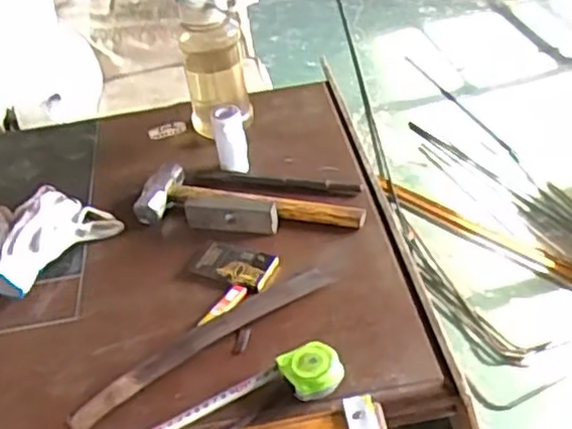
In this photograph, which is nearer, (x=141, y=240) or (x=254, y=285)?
(x=254, y=285)

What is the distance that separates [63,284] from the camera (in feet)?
2.985

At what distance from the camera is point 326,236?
919 mm

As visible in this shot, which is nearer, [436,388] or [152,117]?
[436,388]

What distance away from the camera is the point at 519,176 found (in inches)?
83.25

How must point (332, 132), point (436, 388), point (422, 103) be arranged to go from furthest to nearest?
point (422, 103), point (332, 132), point (436, 388)

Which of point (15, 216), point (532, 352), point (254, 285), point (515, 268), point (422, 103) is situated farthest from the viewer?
point (422, 103)

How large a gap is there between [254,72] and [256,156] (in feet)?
3.787

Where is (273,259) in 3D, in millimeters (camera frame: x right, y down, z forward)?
(-16, 56, 873)

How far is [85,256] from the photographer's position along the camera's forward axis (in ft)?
3.090

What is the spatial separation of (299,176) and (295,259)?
0.171 metres

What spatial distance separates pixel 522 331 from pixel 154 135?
3.387 feet

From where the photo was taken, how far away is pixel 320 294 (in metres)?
0.837

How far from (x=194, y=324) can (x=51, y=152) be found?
49.8cm

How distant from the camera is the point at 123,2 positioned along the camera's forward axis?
2.261 metres

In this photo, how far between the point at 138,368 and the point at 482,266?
4.540 ft

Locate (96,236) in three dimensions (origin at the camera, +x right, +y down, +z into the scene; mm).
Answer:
(-257, 29, 954)

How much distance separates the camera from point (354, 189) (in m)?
0.974

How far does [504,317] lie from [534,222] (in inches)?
15.01

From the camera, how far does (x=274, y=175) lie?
3.374 ft

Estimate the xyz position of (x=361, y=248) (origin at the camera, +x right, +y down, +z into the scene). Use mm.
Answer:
(96, 43, 891)

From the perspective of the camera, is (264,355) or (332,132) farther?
(332,132)

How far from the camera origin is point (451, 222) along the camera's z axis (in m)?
2.004
